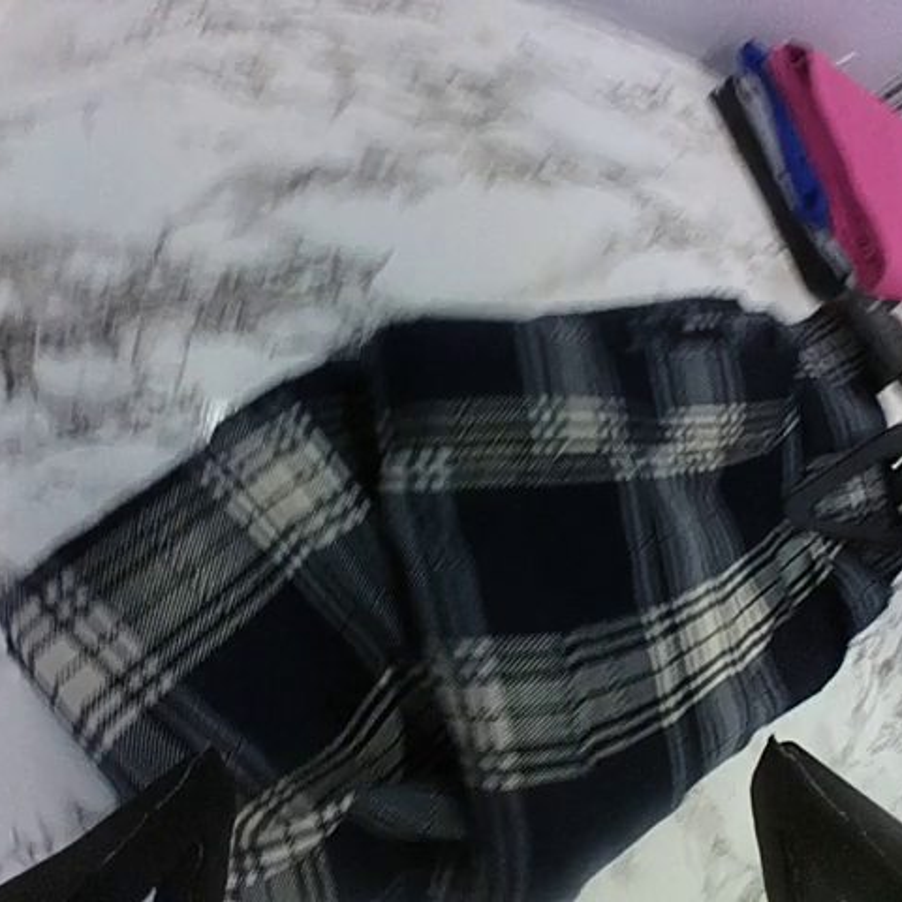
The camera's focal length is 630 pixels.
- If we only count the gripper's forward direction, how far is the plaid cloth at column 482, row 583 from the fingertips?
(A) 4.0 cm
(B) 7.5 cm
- (B)
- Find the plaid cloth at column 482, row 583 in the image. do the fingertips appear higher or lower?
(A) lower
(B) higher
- (A)
